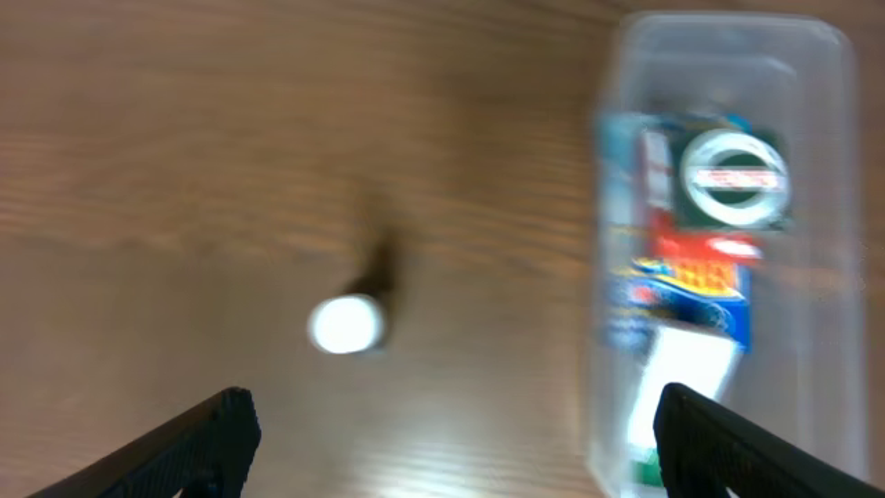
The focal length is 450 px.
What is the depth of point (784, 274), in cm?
34.9
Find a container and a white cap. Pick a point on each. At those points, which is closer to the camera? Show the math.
Container: pixel (754, 68), depth ≈ 27.2 cm
White cap: pixel (346, 323), depth ≈ 23.6 cm
Compare the depths: 23.6 < 27.2
Closer to the camera: white cap
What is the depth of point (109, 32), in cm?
36.9
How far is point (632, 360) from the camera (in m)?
0.30
